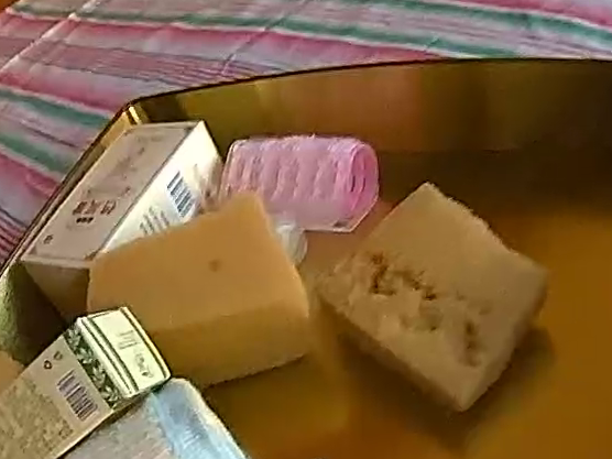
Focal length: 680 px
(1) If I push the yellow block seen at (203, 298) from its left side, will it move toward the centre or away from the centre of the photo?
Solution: toward the centre
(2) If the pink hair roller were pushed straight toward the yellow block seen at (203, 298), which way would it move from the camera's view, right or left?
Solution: left
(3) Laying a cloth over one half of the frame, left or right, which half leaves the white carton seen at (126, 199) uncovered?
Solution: right
